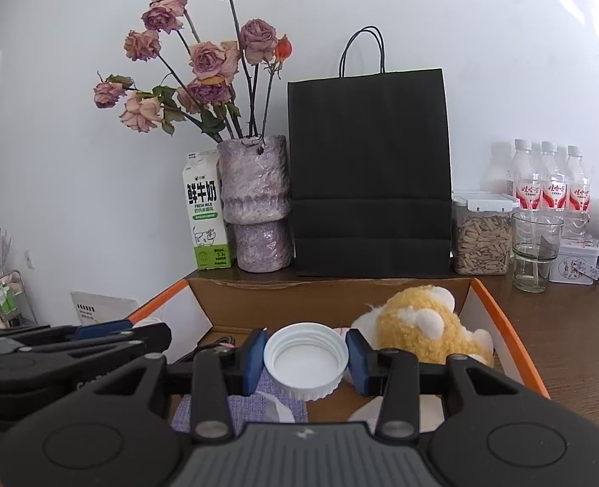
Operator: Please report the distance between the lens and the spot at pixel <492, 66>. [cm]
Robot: 43.7 centimeters
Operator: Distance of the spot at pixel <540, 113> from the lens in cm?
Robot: 42.8 centimeters
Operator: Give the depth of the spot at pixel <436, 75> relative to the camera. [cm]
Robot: 38.5 centimeters
